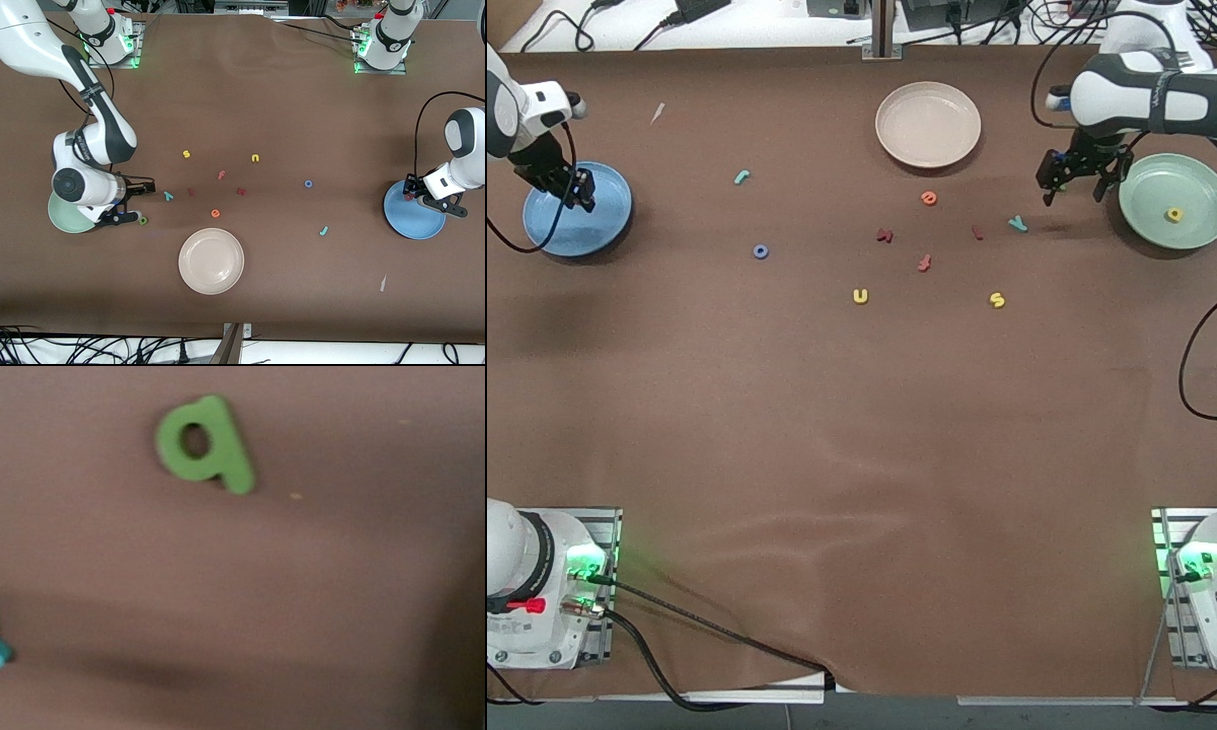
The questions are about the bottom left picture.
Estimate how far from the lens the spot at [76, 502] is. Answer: Roughly 18.5 cm
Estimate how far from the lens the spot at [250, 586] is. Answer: Roughly 19.6 cm
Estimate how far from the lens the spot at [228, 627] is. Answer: Roughly 20.2 cm
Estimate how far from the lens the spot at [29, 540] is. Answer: Roughly 19.0 cm
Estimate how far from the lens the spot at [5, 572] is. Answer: Roughly 19.4 cm
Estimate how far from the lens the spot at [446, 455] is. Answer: Roughly 18.2 cm
